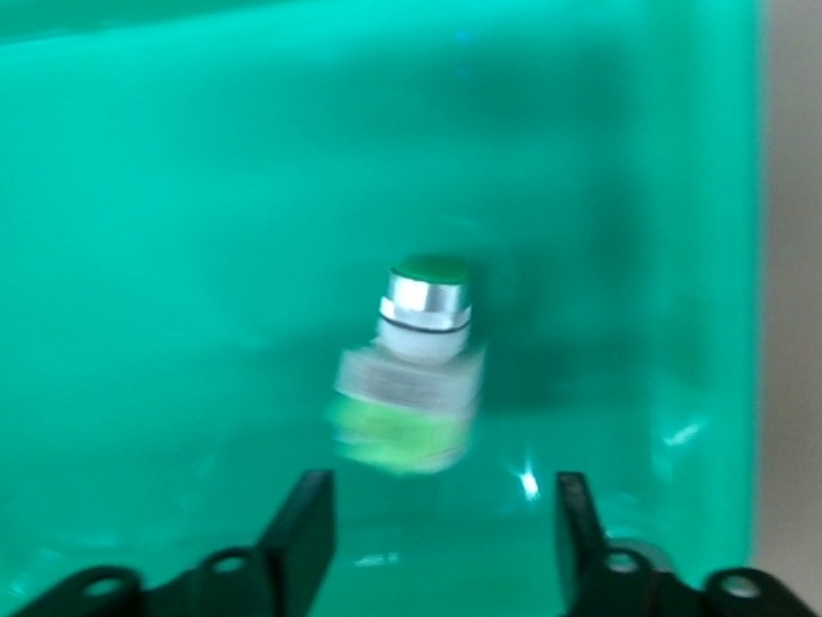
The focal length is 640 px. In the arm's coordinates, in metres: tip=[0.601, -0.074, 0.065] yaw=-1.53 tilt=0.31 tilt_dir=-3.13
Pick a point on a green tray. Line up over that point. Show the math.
Green tray: at (239, 99)
Where the gripper would land: (453, 387)
Offset right in the image ≈ -0.064 m
Offset up in the image ≈ 0.093 m
Image right, in the arm's axes = (cos(yaw), sin(yaw)) = (cos(-1.53), sin(-1.53)) = (0.041, -0.999)
Image up, in the arm's axes = (-sin(yaw), cos(yaw)) = (0.999, 0.041)
Move = offset right × image right + offset up × image up = -0.064 × (0.041, -0.999) + 0.093 × (0.999, 0.041) = (0.090, 0.068) m
Goal = tip + move = (0.601, -0.074) + (0.090, 0.068) = (0.691, -0.006) m
Distance to move = √(0.090² + 0.068²) = 0.113 m
Lined up before moving (within 0.02 m)? 0.113 ≥ 0.02, so no
